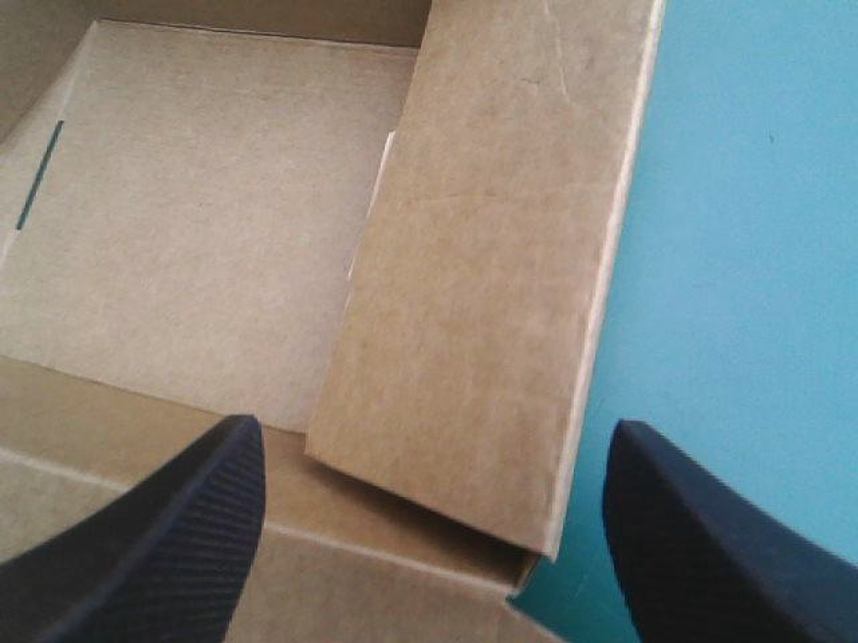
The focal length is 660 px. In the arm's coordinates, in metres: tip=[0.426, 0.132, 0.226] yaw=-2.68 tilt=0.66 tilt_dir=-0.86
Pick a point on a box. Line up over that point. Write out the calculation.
Box: pixel (203, 240)
Spot straight below the gripper: (496, 470)
Error right in the image ≈ -0.136 m
Error up in the image ≈ 0.101 m
Image right, in the arm's axes = (cos(yaw), sin(yaw)) = (cos(-2.68), sin(-2.68)) = (-0.895, -0.445)
Image up, in the arm's axes = (-sin(yaw), cos(yaw)) = (0.445, -0.895)
Move = error right × image right + error up × image up = -0.136 × (-0.895, -0.445) + 0.101 × (0.445, -0.895) = (0.167, -0.030) m
Target = tip + move = (0.426, 0.132) + (0.167, -0.030) = (0.593, 0.102) m
Length of the move = √(0.167² + (-0.030)²) = 0.170 m
Already lined up (within 0.02 m)? 0.170 ≥ 0.02, so no
